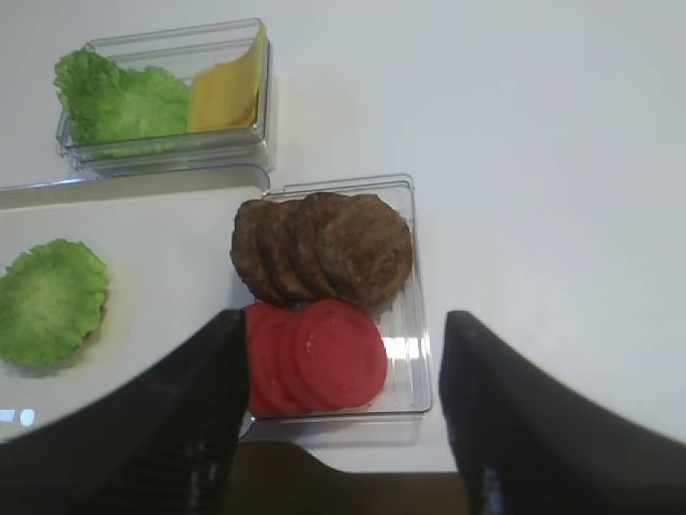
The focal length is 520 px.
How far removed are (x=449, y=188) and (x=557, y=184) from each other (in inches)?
3.73

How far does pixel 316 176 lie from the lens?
513 mm

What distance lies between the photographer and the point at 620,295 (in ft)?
1.38

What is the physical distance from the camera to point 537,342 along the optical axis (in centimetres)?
41.5

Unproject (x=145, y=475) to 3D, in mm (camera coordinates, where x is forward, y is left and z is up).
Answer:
(64, 24, -28)

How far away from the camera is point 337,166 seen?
20.23 inches

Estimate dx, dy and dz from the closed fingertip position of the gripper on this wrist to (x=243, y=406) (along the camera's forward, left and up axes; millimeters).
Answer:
(-6, 22, -11)

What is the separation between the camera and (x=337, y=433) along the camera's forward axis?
408mm

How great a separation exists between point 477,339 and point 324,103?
48.1 centimetres

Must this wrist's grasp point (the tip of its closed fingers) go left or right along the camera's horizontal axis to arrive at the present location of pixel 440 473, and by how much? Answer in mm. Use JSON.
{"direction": "right", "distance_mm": 69}

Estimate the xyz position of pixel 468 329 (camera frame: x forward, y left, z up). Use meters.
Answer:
(0.105, -0.025, -0.018)

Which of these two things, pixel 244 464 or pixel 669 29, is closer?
pixel 244 464

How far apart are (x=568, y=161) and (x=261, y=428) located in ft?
1.16

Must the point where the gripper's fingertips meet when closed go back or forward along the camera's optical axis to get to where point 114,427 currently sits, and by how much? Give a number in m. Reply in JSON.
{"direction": "back", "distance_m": 0.053}

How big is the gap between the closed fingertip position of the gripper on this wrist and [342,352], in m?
0.29

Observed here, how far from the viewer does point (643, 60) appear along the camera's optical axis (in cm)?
51.4

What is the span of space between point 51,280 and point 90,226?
68 mm

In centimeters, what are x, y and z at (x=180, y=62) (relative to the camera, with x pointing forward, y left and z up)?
(56.0, 17.6, 19.0)

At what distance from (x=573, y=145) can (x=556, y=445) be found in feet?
1.55

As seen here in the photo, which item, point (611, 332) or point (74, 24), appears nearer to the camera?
point (611, 332)

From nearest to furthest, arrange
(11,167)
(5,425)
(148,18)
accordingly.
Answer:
(5,425) < (11,167) < (148,18)

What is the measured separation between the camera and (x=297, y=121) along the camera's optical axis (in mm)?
545

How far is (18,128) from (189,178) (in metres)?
0.24

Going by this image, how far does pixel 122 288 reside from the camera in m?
0.49

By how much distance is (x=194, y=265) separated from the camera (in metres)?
0.49

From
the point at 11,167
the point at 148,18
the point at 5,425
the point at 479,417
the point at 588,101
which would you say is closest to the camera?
the point at 479,417

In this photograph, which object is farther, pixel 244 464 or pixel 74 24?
pixel 74 24
